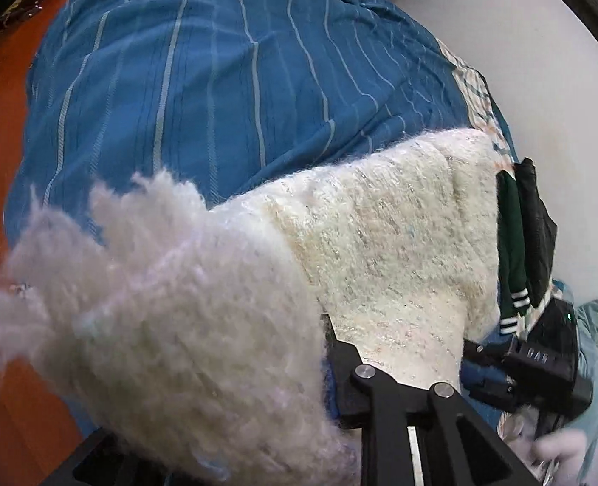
Comparing how far pixel (232, 110) and pixel (336, 137) are from the camera, the nearer is pixel (232, 110).
The camera's distance to pixel (316, 262) comes out to 11.8 cm.
A straight line from pixel (313, 97) to pixel (271, 151) would be 7.6 cm long.
The nearer to the camera, of pixel (506, 237) and pixel (271, 151), is pixel (271, 151).
Depth-wise, pixel (313, 97) exceeds pixel (251, 138) by 4.0 cm.
